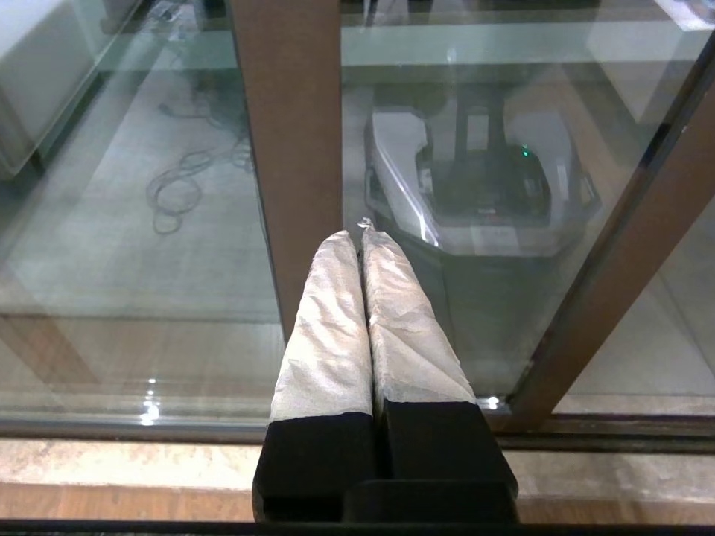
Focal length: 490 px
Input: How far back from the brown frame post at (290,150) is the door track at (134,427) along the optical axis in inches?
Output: By about 24.3 inches.
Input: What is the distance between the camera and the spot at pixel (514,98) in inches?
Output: Close to 20.0 inches.
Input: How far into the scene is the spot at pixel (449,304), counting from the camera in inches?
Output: About 31.2 inches from the camera.
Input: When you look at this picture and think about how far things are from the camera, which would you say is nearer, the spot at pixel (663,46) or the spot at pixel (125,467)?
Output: The spot at pixel (663,46) is closer.
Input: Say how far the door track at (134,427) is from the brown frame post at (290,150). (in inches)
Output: I'd say 35.6 inches.
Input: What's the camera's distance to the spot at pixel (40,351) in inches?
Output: 34.0 inches.
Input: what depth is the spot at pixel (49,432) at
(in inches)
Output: It's about 40.0 inches away.
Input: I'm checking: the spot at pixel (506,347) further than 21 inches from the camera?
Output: yes
